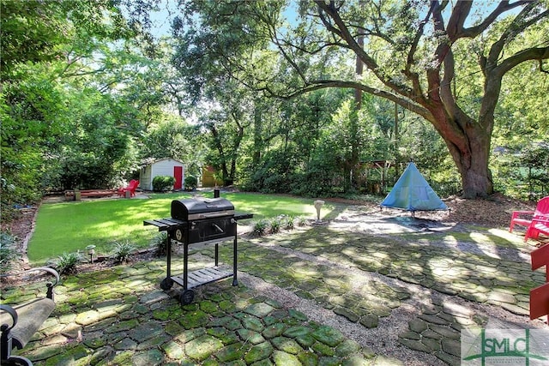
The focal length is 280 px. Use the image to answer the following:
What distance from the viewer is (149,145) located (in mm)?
21969

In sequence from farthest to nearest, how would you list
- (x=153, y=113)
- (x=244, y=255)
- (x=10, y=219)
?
1. (x=153, y=113)
2. (x=10, y=219)
3. (x=244, y=255)

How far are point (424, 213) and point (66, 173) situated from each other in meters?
16.3

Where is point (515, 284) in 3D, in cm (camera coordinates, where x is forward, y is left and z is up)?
(355, -310, -130)

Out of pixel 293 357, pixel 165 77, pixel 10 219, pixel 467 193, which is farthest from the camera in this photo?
pixel 165 77

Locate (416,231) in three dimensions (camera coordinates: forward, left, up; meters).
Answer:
(6.72, -3.46, -1.19)

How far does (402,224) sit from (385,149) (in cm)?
728

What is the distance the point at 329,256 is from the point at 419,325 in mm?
2097

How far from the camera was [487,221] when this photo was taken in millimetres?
7906

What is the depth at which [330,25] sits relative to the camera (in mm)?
10102

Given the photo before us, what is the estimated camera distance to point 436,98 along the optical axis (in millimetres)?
9758

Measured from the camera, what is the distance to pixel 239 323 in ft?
8.45

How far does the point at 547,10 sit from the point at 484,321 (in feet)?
30.9

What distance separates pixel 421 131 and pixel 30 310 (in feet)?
62.5

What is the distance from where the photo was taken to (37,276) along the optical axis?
3.65 m

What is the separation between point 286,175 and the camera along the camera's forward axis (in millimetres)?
17297

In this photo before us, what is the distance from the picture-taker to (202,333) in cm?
242

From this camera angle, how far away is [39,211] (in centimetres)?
912

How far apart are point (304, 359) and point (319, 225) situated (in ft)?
17.8

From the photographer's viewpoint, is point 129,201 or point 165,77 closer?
point 129,201

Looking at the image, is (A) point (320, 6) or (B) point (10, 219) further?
(A) point (320, 6)

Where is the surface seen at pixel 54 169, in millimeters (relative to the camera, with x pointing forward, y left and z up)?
(12242, 9770, 609)

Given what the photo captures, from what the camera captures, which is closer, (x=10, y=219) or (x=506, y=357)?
(x=506, y=357)
